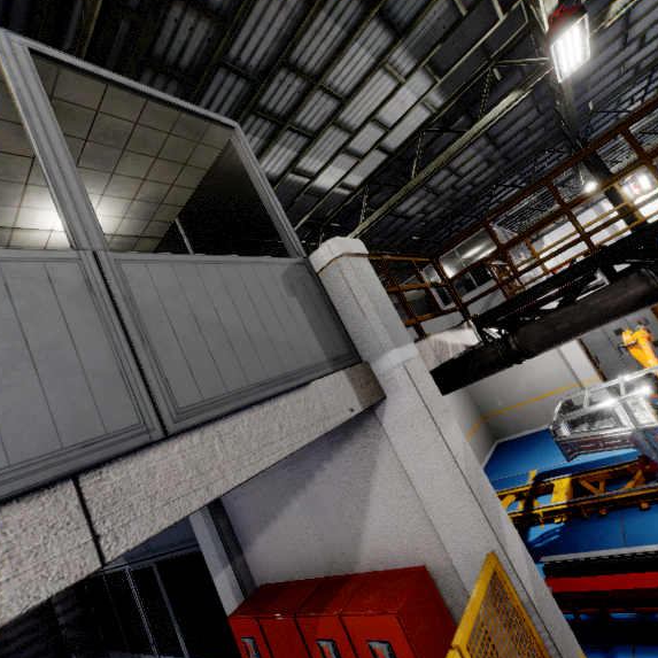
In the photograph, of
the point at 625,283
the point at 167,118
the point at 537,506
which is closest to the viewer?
the point at 167,118

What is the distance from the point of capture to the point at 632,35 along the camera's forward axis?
32.9 ft

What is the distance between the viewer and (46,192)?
3.73m

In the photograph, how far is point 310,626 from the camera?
12.2 ft

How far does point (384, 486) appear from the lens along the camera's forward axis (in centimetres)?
370

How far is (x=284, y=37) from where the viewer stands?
221 inches

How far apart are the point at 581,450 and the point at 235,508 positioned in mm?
6058

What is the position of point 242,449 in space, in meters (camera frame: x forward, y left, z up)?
(2.21, 0.52, -0.73)

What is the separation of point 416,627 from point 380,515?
0.94 m

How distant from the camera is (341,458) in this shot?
157 inches

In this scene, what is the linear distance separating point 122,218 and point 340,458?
152 inches

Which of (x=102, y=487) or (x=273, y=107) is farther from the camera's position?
(x=273, y=107)

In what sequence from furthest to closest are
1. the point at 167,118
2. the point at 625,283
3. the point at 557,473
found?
the point at 557,473
the point at 625,283
the point at 167,118

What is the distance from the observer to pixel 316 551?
4.41m

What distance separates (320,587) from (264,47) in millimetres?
7413

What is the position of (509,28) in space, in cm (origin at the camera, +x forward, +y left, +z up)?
(764, -375, 624)

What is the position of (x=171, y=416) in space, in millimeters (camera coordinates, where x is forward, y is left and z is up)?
(2053, 875, -488)

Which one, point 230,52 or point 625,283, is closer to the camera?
point 625,283

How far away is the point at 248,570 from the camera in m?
5.30

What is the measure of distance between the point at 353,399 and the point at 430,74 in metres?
7.82

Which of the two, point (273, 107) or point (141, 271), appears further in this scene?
point (273, 107)

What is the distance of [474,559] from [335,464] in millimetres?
1566

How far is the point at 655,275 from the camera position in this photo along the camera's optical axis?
14.7ft
